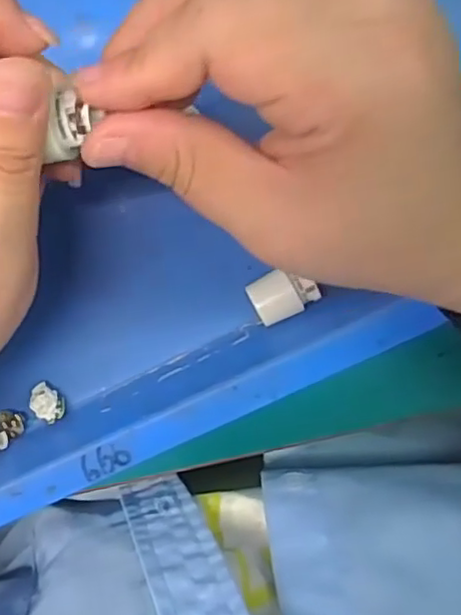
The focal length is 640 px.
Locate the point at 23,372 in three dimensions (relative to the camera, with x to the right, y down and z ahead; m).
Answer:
(-0.100, 0.031, 0.292)

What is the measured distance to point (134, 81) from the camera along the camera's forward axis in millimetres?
152

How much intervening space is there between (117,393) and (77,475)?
4.4 cm

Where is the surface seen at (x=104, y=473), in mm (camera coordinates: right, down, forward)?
(-54, 70, 265)

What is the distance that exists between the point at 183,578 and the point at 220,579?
0.045ft

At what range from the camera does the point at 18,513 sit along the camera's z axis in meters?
0.261

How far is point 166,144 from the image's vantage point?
0.165 m

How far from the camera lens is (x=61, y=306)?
0.297 m

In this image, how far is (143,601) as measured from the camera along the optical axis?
225mm

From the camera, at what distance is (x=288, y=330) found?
28.4cm

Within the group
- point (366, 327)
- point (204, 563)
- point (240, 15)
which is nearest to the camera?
point (240, 15)

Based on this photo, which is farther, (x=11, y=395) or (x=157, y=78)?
(x=11, y=395)

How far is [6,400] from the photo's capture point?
290 mm

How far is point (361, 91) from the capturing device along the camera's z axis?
0.143 m

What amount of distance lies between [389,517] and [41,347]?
163 millimetres

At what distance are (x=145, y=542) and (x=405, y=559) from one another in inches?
3.69

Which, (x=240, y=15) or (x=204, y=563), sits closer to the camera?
(x=240, y=15)

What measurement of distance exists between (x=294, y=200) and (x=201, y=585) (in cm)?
14.4

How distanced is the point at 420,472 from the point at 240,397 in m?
0.079

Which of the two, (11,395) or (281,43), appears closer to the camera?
(281,43)

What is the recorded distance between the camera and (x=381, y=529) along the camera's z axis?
0.793 ft

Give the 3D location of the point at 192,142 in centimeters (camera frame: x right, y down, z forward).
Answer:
(-1.1, -4.2, 16.5)

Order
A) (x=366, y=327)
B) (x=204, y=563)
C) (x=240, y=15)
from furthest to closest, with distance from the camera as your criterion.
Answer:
1. (x=366, y=327)
2. (x=204, y=563)
3. (x=240, y=15)
